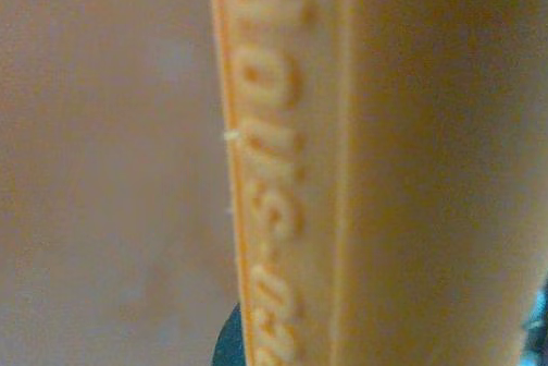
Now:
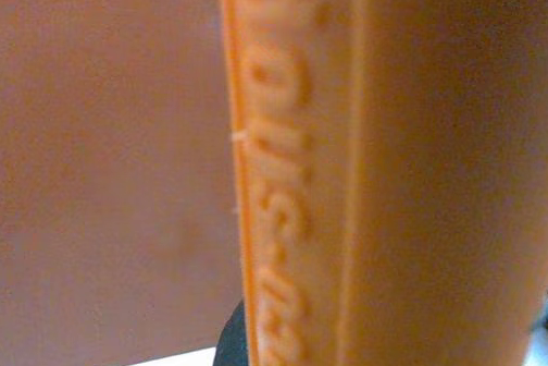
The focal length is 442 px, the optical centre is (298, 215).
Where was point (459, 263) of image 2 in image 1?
moved
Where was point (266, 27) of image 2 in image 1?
moved
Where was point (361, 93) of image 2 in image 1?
moved
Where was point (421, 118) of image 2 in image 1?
moved
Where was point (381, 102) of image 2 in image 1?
moved
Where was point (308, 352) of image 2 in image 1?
moved
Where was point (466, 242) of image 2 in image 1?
moved
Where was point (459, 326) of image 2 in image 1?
moved
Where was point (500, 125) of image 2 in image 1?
moved
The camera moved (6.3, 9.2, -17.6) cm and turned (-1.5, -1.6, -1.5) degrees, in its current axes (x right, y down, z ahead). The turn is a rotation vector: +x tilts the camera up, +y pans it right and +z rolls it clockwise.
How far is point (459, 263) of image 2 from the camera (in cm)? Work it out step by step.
Same point in image 1: it moved, so can't triangulate
Estimated depth ~ 4.9 cm
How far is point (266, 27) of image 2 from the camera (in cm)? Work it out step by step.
Same point in image 1: it moved, so can't triangulate
Estimated depth ~ 4.7 cm
